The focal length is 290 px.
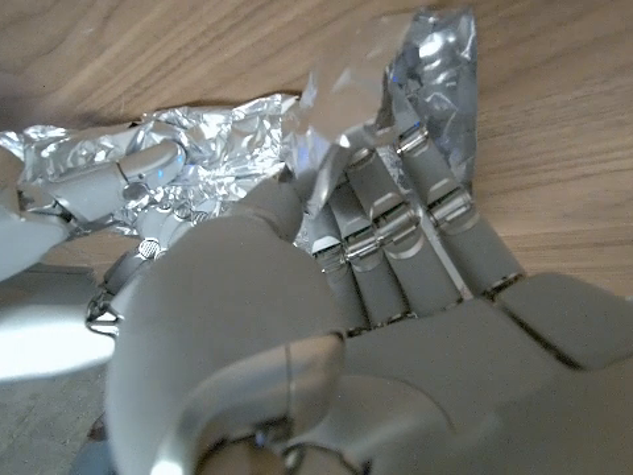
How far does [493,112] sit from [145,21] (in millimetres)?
182

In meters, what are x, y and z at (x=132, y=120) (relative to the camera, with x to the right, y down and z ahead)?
(-0.129, -0.076, 0.225)

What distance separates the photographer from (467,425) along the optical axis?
0.049m

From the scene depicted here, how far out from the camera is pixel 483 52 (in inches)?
4.65

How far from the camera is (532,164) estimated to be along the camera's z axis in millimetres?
149

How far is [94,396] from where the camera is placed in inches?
29.34

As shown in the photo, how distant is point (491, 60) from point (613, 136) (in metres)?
0.070

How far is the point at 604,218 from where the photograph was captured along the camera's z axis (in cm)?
15.6

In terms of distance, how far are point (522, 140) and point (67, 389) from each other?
37.26 inches

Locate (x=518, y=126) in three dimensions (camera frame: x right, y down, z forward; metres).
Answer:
(0.100, -0.051, 0.137)

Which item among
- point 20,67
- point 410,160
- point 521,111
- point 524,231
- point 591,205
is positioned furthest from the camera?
point 20,67

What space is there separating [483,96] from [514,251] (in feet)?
0.373

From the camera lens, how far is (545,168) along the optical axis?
0.148 metres

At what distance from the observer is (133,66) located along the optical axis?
7.42 inches

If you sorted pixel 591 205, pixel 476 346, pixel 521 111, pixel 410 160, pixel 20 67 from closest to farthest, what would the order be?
pixel 476 346 < pixel 410 160 < pixel 521 111 < pixel 591 205 < pixel 20 67

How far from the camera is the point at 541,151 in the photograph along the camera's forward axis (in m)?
0.142

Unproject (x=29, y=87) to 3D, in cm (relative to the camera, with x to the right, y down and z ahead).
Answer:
(-20.2, -9.8, 23.3)

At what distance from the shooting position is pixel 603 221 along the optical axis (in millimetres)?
158

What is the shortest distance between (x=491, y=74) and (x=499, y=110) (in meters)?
0.018

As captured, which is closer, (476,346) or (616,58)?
(476,346)

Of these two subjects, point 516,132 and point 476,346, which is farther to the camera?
point 516,132

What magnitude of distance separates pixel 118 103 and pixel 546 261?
1.030 ft

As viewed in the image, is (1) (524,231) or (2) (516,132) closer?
(2) (516,132)
